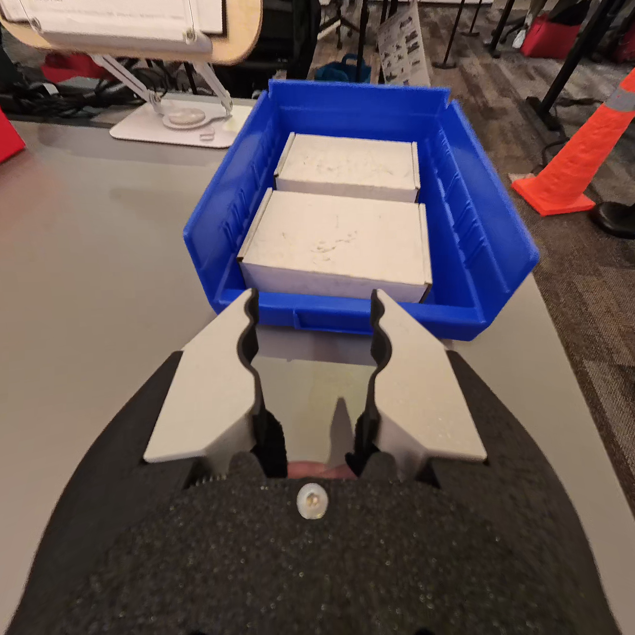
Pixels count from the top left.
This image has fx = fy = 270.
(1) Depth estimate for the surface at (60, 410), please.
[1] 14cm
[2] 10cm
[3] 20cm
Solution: 3
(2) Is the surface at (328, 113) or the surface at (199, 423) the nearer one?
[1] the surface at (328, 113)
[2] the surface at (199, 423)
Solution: 2
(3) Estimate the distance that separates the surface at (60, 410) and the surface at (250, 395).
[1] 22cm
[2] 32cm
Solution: 1
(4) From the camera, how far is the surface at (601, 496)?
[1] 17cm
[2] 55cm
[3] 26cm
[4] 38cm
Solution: 1
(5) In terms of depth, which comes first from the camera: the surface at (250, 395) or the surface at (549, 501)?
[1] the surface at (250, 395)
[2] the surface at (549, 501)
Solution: 2
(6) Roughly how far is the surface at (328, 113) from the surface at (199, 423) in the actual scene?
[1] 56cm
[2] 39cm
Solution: 2
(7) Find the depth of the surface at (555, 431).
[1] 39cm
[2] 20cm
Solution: 2
